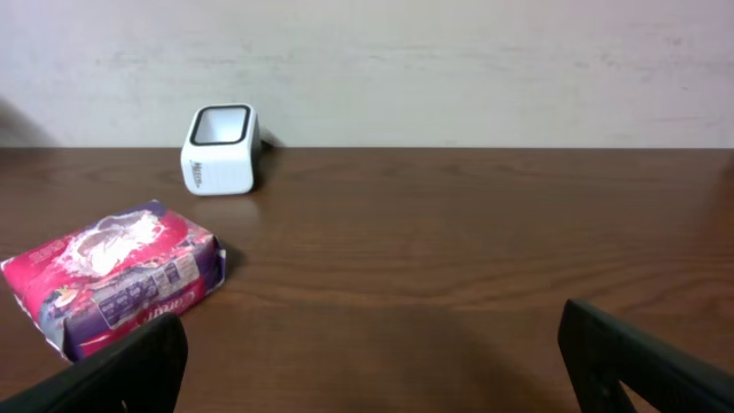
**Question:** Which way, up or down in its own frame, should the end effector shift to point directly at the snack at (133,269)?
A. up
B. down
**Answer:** B

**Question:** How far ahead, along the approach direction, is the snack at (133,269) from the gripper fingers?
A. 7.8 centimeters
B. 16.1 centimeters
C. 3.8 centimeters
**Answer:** B

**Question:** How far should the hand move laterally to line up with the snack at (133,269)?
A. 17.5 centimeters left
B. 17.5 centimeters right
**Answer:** A

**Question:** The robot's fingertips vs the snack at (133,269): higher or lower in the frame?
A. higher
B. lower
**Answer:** B

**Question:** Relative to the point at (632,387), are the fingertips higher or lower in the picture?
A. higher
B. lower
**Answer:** A

